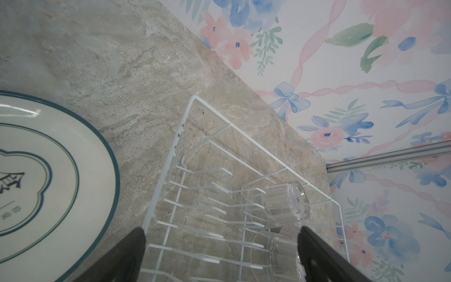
Is the gripper going to be short of the dish rack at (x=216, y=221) even after moving 200 mm in the direction it points? Reply YES or NO.
NO
Is the gripper going to be short of the white plate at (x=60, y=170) even after moving 190 mm in the direction it points? Reply YES or NO.
NO
Must the end effector translate rightward to align with the white plate? Reply YES or NO.
NO
How far laterally do the gripper fingers have to travel to be aligned with the dish rack?
Left 7 mm
